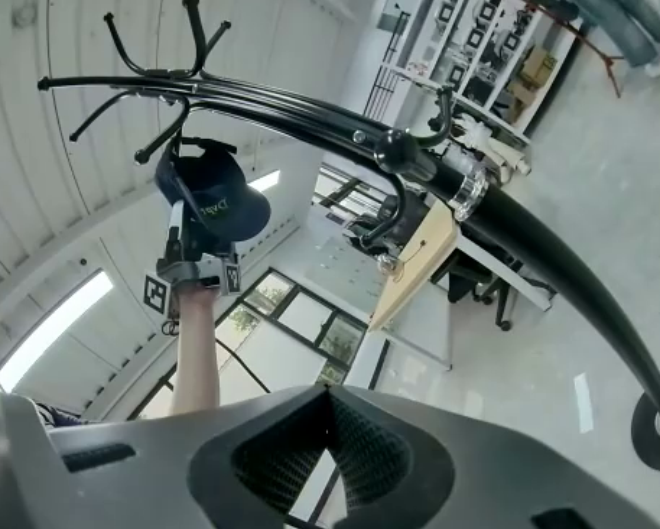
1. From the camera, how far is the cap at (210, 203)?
36.3cm.
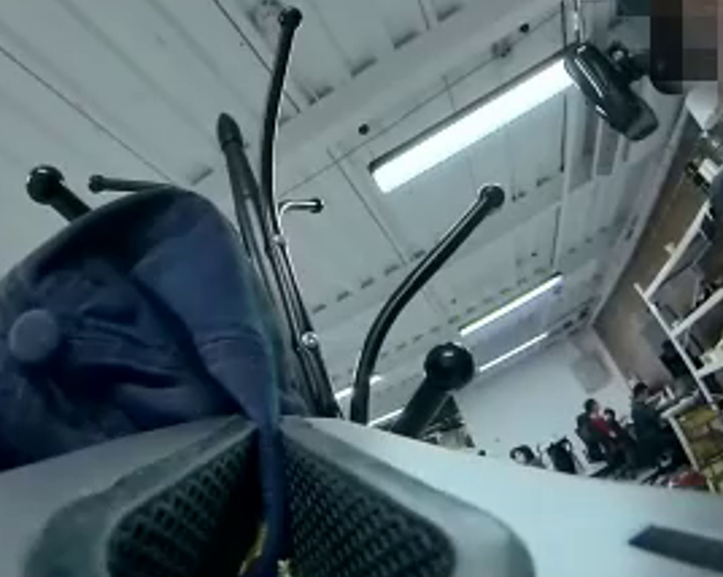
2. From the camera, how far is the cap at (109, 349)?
11.0cm.
